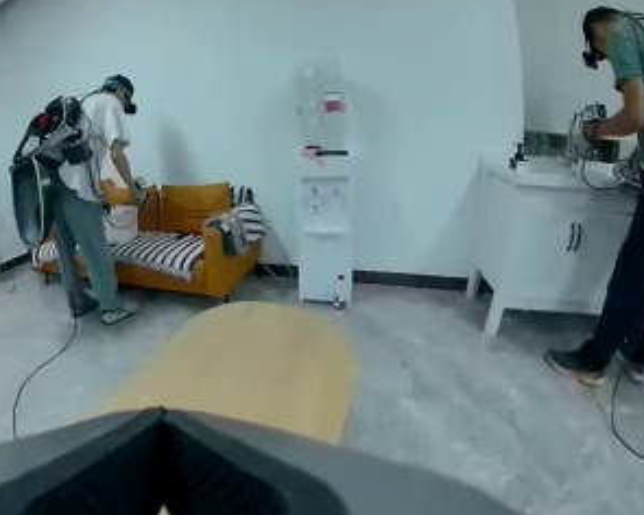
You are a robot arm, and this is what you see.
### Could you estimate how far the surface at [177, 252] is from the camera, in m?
Roughly 1.728 m.

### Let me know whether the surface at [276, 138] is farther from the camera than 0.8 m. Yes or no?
Yes.

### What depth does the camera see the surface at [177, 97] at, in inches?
Roughly 76.1 in.

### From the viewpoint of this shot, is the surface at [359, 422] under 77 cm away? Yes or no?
No.

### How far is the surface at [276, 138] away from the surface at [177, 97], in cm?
Roughly 73.6 cm.

